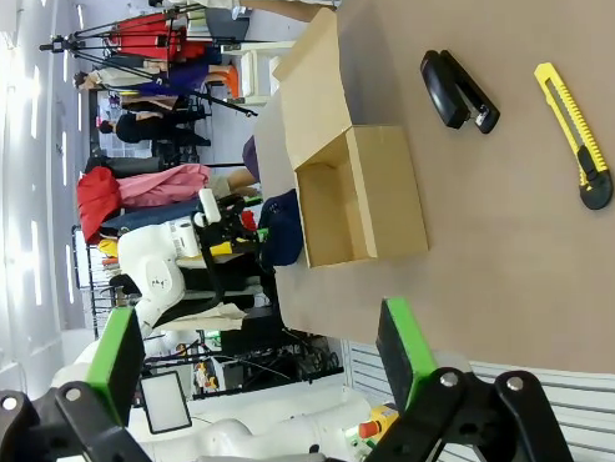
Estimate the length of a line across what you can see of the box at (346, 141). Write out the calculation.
Actual size ≈ 41.5 cm
Edges: (322, 10), (368, 258)
Size in pixels = √((368 − 322)² + (258 − 10)²) = 252 px
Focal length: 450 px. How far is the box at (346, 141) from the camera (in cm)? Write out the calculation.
Depth = focal length × actual size ÷ size in pixels = 450 × 41.5 ÷ 252 = 74.1 cm
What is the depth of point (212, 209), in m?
0.909
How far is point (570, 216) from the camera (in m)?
0.350
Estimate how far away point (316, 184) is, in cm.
81.5
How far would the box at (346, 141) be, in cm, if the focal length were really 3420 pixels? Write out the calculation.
Depth = focal length × actual size ÷ size in pixels = 3420 × 41.5 ÷ 252 = 563.2 cm
